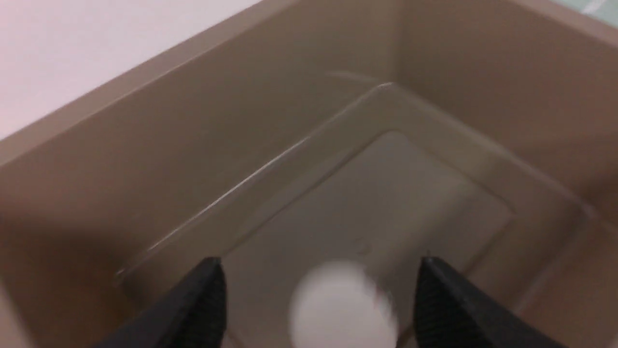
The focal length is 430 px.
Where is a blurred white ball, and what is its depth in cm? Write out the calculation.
Pixel: (340, 304)
Opposite edges: (290, 304), (391, 304)
Size in pixels = 391 - 290 = 101 px
Actual size: about 5.3 cm
Depth = focal length * actual size / size in pixels = 430 * 5.3 / 101 = 22.6 cm
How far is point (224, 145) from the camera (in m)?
0.256
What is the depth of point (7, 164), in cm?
17.2
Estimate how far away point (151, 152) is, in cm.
22.1
